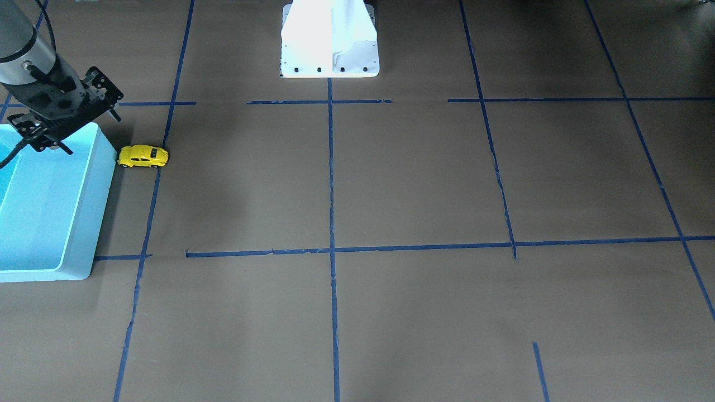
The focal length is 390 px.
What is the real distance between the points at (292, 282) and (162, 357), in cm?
27.7
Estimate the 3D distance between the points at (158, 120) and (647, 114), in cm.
126.6
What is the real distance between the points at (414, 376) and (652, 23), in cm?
127.2
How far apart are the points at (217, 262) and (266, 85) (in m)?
0.480
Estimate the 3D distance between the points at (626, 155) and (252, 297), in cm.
96.0
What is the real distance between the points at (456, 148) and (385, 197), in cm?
23.0
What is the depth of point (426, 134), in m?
0.969
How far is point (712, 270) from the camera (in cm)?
85.1
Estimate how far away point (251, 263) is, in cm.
81.5
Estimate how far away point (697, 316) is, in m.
0.810
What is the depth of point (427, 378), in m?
0.739
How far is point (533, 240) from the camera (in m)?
0.864
